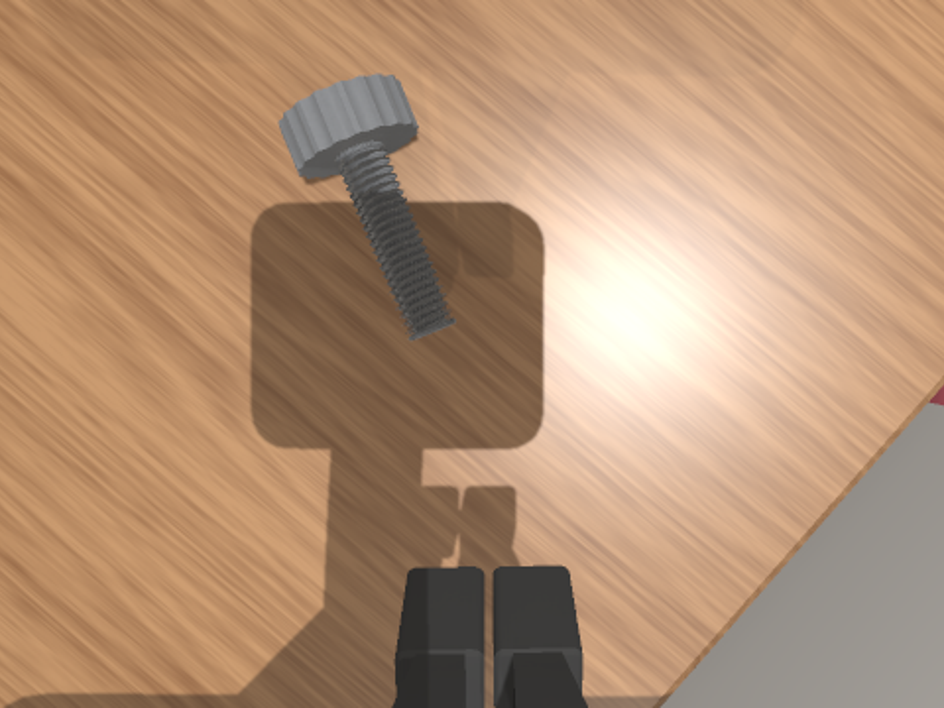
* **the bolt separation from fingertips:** 3.4 in
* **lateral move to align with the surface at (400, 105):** 0.6 in to the left
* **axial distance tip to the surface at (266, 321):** 3.0 in
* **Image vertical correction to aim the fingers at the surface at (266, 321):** up
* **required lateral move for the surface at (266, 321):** left
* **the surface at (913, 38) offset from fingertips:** 3.3 in to the right; 2.6 in up; 3.4 in forward
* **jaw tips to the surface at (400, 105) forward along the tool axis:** 2.8 in
